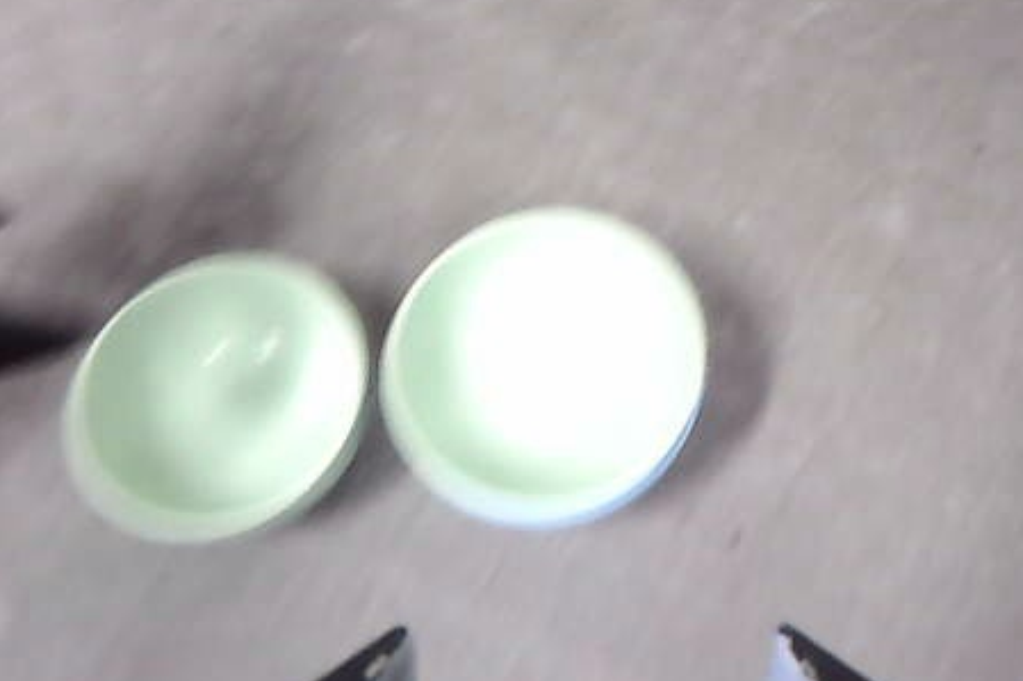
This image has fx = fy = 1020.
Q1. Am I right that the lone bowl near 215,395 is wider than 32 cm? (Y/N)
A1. N

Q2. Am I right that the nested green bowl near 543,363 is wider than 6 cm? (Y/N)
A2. Y

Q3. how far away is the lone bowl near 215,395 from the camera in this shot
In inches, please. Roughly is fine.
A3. About 20 in

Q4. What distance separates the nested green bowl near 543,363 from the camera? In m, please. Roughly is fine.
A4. About 0.50 m

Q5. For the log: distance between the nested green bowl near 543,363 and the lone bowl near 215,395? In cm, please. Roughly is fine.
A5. About 17 cm

